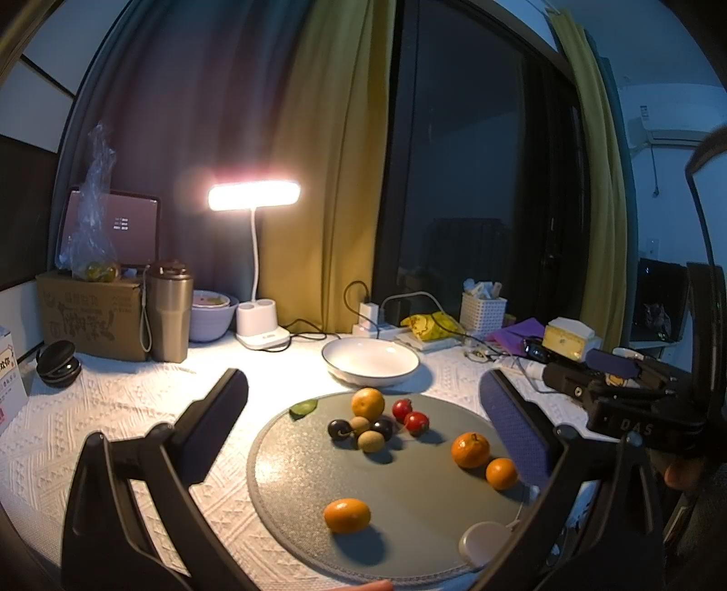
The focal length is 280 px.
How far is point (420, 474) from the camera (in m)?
0.241
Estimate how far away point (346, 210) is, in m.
0.599
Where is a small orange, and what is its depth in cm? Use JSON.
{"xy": [470, 448], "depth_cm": 24.1}
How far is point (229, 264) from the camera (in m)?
0.555
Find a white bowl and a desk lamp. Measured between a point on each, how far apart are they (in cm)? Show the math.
White bowl: at (359, 362), depth ≈ 51.3 cm
Desk lamp: at (258, 331), depth ≈ 55.7 cm
Gap in the image plane ≈ 21.9 cm
Depth gap = 55.7 − 51.3 = 4.4 cm
Straight-line distance = √(gap in the image plane² + depth gap²) = √(21.9² + 4.4²) = 22.3 cm
